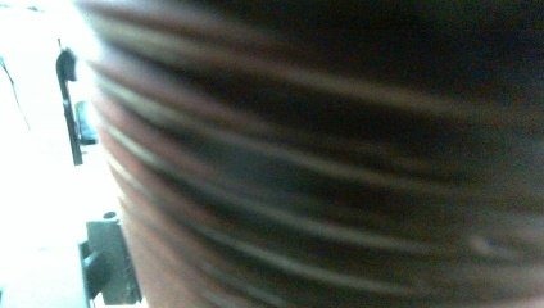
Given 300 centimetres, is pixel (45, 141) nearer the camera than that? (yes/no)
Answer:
Yes
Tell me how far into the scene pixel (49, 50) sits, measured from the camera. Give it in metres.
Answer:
1.170 metres
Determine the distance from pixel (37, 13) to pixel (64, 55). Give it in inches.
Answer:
22.0 inches
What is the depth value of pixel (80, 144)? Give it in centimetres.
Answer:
104.1 centimetres
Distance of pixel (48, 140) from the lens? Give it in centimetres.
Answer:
130.0 centimetres
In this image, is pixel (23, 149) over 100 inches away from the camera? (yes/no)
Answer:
No
